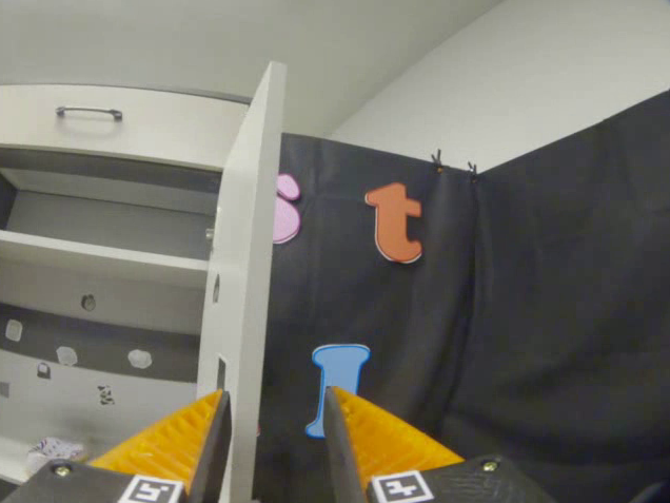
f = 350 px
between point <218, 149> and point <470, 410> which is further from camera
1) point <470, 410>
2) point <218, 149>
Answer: 1) point <470, 410>
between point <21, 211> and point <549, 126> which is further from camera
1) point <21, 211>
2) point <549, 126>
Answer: 2) point <549, 126>
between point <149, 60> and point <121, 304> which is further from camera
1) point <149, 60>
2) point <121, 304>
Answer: 1) point <149, 60>
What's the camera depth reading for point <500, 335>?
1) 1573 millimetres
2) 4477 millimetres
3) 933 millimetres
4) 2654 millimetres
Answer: 3) 933 millimetres
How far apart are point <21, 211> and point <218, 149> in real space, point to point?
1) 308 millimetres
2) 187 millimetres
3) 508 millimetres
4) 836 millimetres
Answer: 3) 508 millimetres
